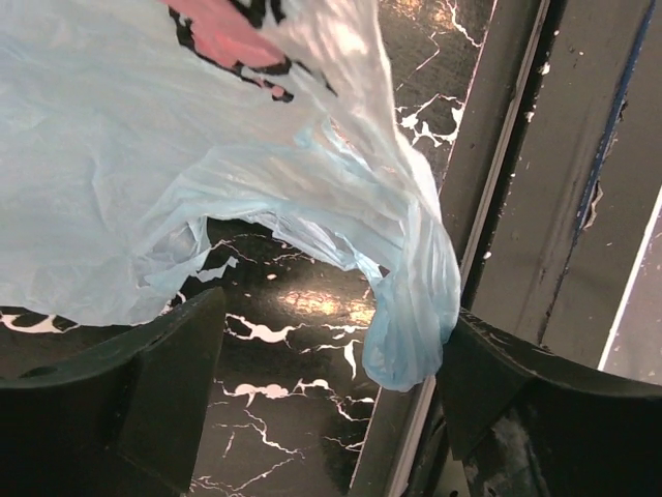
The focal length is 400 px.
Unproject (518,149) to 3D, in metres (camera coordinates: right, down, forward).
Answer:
(0.111, -0.061, 0.239)

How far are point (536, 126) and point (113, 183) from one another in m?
0.232

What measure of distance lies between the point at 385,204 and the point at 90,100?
0.134 m

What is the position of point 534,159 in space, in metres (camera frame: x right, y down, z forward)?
(0.122, -0.056, 0.242)

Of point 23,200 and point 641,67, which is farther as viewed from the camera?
point 641,67

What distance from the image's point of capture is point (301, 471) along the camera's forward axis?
0.235 metres

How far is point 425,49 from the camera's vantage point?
211 millimetres

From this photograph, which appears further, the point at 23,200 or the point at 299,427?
the point at 299,427

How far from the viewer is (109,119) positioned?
171 mm

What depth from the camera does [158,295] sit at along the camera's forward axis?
0.194 meters

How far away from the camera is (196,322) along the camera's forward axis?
12.6 centimetres

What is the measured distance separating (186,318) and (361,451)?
17.3cm

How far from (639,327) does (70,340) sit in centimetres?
36.4

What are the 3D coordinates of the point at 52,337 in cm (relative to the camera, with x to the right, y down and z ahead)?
(-12.9, 3.9, 18.4)

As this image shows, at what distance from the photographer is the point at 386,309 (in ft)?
0.437

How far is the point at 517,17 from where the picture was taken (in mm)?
225

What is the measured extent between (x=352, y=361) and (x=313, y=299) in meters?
0.045

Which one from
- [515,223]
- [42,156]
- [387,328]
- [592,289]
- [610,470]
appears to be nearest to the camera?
[610,470]

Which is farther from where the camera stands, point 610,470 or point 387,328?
point 387,328

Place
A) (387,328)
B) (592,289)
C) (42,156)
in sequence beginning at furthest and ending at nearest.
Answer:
(592,289)
(42,156)
(387,328)

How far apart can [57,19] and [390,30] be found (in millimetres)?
147

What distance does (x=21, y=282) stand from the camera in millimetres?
176

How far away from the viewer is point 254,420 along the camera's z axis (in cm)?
22.1
